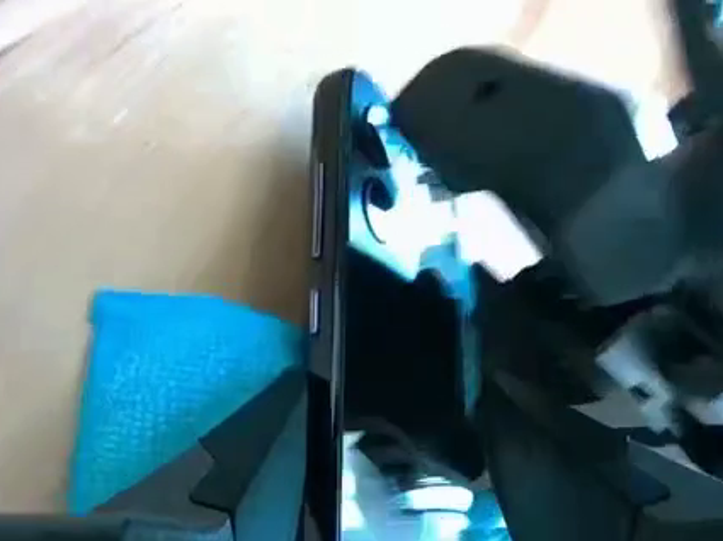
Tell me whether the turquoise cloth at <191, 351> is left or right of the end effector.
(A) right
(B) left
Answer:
B
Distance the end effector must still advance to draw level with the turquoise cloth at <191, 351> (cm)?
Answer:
0.9 centimetres
